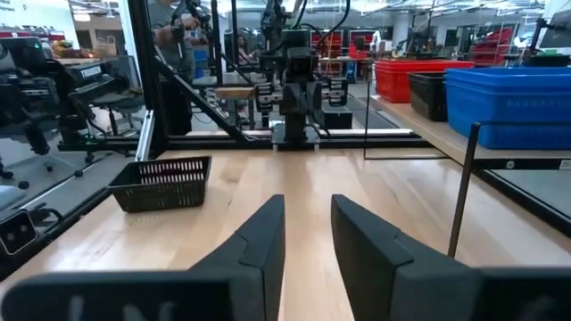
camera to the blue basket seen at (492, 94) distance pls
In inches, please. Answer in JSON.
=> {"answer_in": 10.9}
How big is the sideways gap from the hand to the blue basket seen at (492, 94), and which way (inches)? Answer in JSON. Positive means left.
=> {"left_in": -7.5}
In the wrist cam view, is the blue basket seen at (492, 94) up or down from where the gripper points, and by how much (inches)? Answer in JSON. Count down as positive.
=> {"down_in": -0.8}
